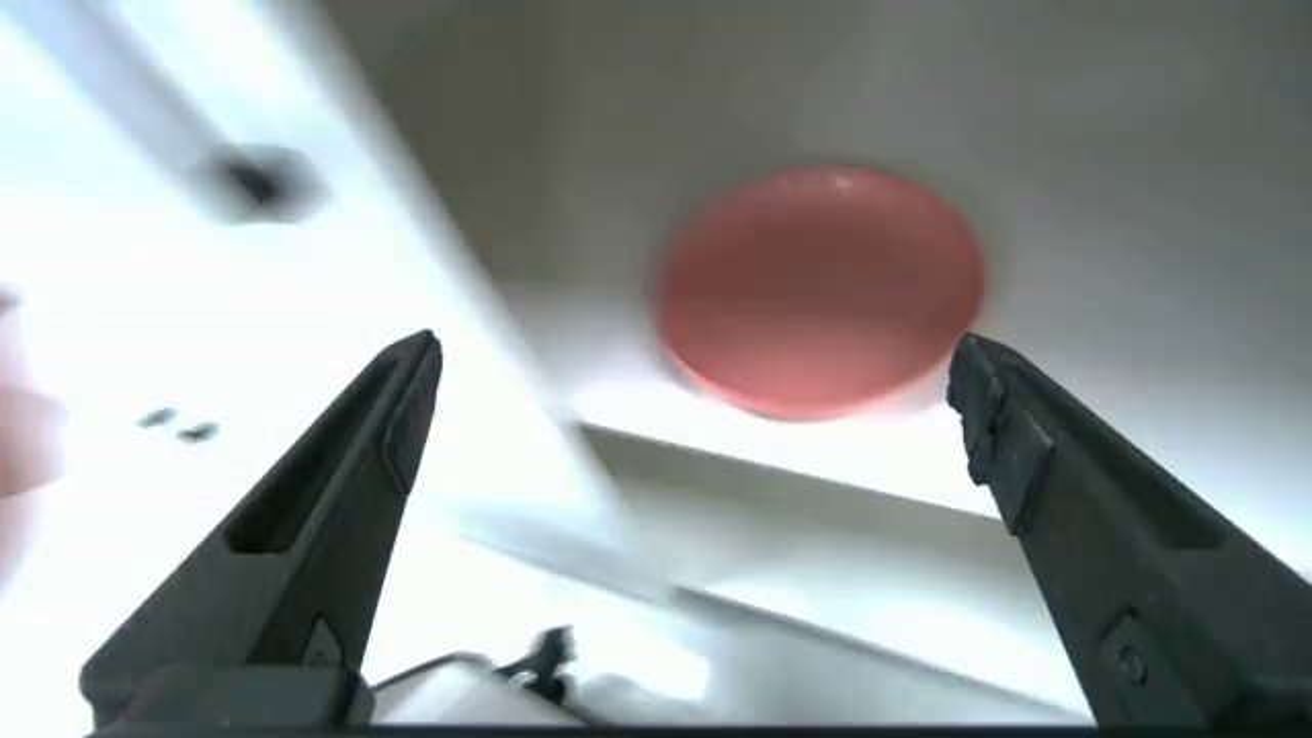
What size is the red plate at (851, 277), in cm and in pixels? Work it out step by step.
Real span ≈ 16.1 cm
Opposite edges: (668, 349), (970, 231)
Apparent span = √((970 − 668)² + (349 − 231)²) = 324 px
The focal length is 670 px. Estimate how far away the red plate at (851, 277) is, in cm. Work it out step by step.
Depth = focal length × real span / apparent span = 670 × 16.1 / 324 = 33.3 cm
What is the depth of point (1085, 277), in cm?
32.1
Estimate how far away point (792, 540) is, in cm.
57.6
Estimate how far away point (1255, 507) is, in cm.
25.2
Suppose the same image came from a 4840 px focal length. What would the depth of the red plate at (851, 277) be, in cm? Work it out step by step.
Depth = focal length × real span / apparent span = 4840 × 16.1 / 324 = 240.5 cm
